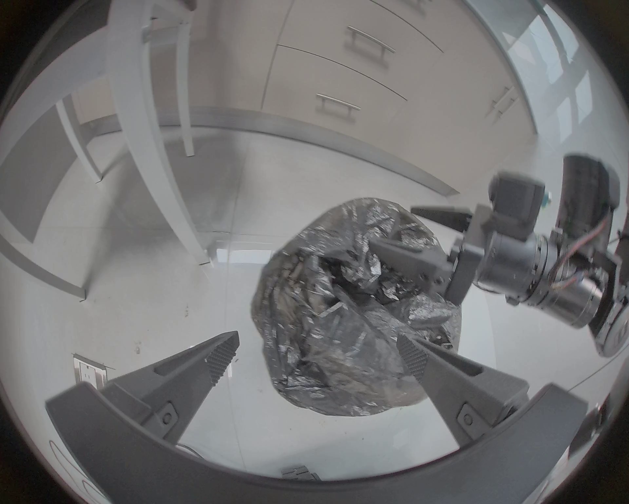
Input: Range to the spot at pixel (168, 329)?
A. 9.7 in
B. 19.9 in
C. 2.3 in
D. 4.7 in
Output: A.
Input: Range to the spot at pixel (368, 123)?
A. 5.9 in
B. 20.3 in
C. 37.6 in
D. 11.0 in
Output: B.
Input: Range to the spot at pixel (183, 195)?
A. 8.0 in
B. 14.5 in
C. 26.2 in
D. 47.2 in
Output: B.
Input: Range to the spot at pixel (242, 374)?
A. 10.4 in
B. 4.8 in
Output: A.
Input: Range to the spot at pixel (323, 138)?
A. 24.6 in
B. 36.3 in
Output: A.
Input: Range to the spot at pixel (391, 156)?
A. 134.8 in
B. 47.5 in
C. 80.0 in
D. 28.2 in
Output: D.
